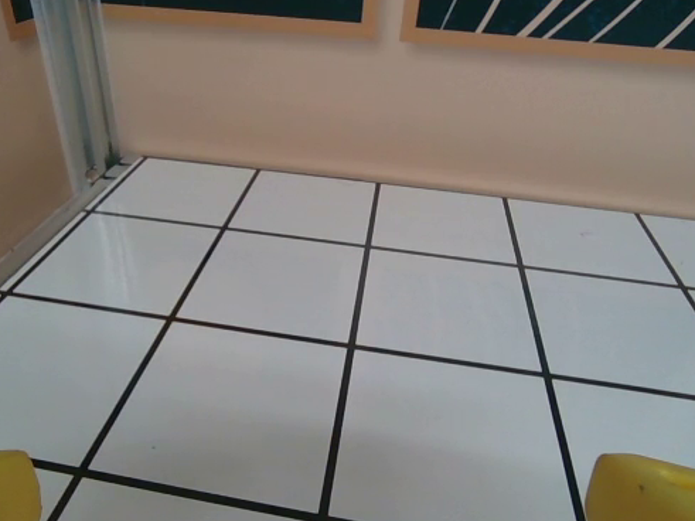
Question: How far across, left or right, is the ribbed aluminium post from the jaws? Roughly is fine. Tell me briefly.
Answer: 192mm to the left, roughly.

Question: How far ahead, along the approach direction, is the ribbed aluminium post from the gripper fingers? Roughly is fine. Tell me briefly.
Answer: Approximately 403mm.

Question: vertical offset of the ribbed aluminium post from the tool axis in the gripper's frame? Roughly is fine. Answer in a sentence.
Answer: Move 34mm up.

